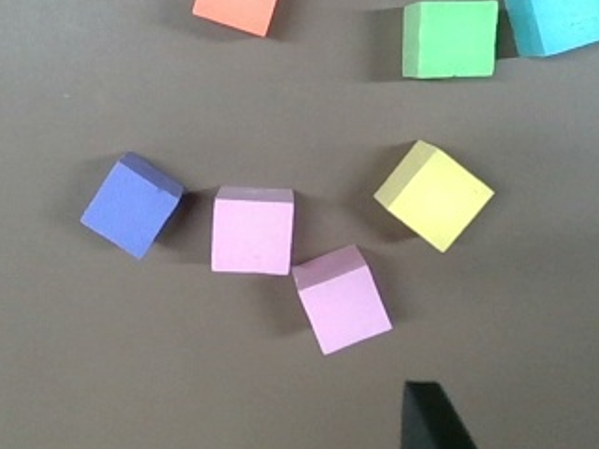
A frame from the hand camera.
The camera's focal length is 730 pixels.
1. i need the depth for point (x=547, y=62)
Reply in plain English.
Roughly 63.4 cm from the viewpoint.
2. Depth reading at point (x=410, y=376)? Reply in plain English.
Approximately 69.1 cm.
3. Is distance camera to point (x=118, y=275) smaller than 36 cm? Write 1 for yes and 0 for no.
0
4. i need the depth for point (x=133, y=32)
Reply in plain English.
It's 60.0 cm away.
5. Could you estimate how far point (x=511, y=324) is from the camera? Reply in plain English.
It's about 68.6 cm away.
